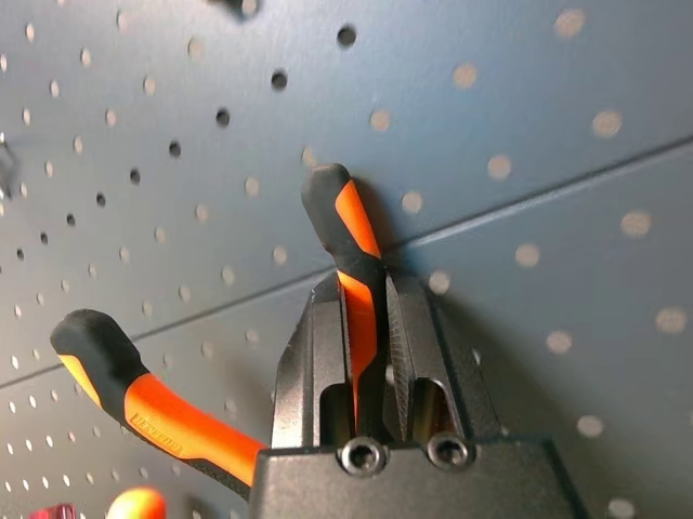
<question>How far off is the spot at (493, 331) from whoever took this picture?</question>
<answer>13.9 cm</answer>
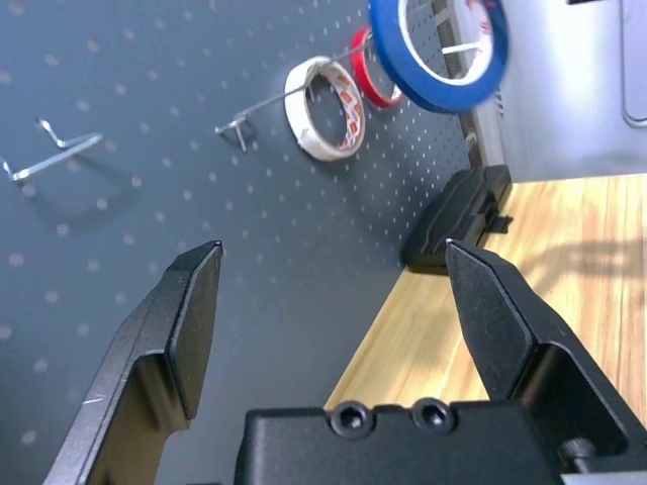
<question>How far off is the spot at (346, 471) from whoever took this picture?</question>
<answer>5.2 cm</answer>
